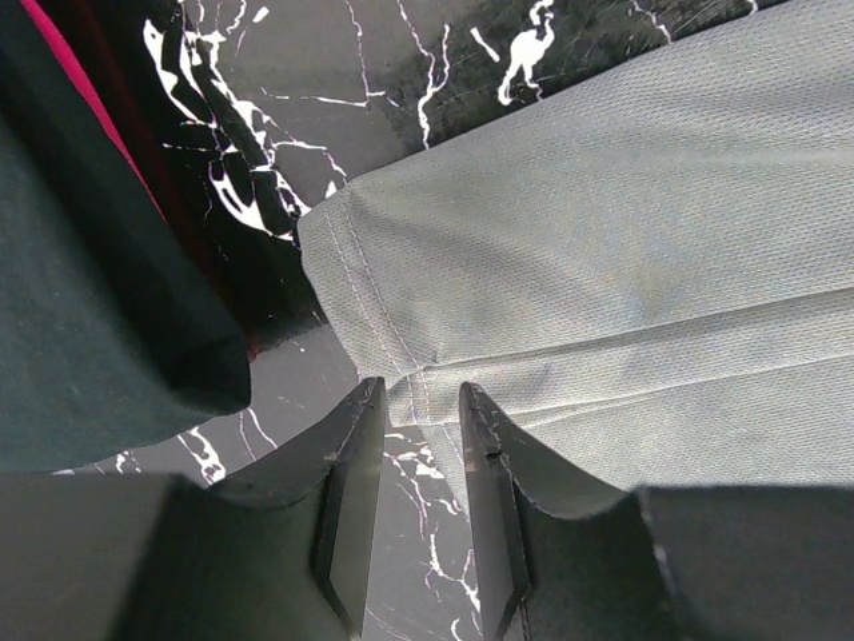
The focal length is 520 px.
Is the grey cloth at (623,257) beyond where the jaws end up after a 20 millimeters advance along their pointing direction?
yes
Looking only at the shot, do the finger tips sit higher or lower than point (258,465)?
Higher.
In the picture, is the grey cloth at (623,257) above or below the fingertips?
Above.
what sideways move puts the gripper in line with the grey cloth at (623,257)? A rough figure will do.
61 millimeters right.
